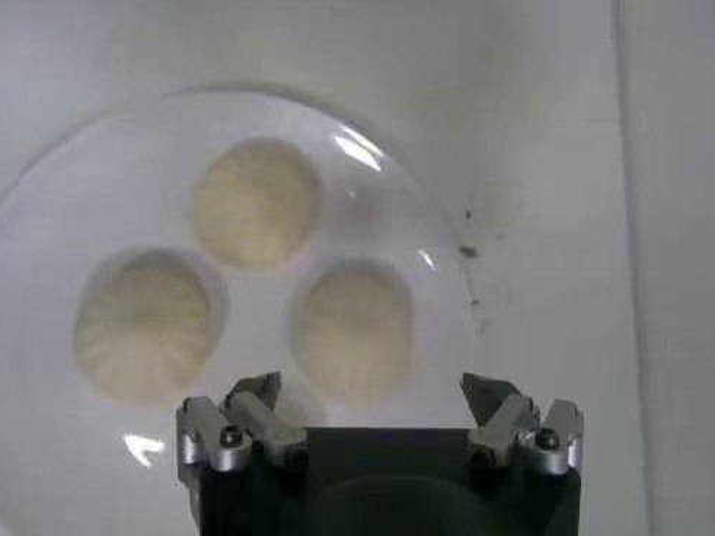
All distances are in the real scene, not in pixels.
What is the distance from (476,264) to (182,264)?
21.2cm

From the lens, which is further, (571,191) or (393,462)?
(571,191)

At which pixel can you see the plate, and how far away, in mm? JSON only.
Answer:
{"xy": [10, 219], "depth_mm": 280}

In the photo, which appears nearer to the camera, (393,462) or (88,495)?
(393,462)

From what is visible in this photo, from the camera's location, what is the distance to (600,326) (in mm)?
387

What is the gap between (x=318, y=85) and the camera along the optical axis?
0.359m

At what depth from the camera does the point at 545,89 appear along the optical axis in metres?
0.408

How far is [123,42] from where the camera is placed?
1.083 ft

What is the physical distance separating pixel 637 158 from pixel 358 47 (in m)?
0.257

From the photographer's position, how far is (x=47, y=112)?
31.1 centimetres

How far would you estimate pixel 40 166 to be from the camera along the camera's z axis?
0.938 feet

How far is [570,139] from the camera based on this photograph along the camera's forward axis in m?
0.406

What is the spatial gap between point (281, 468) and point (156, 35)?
0.318 m

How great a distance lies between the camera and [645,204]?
1.362 ft

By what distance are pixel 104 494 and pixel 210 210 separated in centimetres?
18.8

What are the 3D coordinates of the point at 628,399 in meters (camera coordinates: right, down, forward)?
(0.215, 0.105, 0.383)

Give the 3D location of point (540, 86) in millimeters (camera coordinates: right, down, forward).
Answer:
(154, -152, 407)

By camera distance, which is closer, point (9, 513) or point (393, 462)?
point (393, 462)
